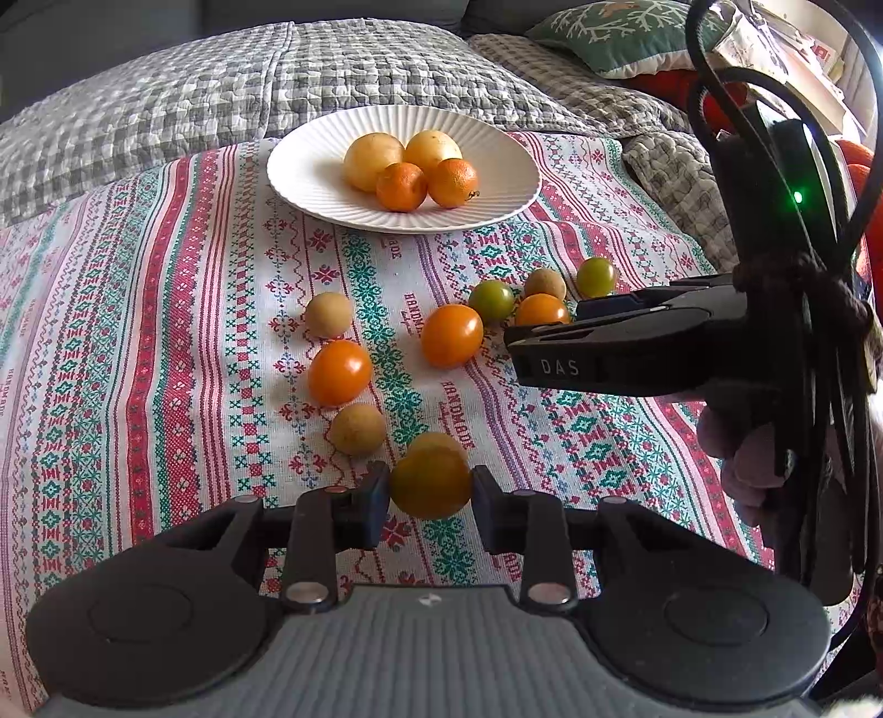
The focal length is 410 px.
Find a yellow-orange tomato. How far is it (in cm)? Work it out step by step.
Position in the image: (431, 482)
Edges: (430, 446), (430, 519)
Size in pixels = 519 - 446 = 73 px
Actual size: about 2.7 cm
Distance from the camera = focal length * actual size / size in pixels = 410 * 2.7 / 73 = 15.2 cm
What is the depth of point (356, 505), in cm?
10.7
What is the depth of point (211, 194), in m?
0.293
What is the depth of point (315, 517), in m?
0.088
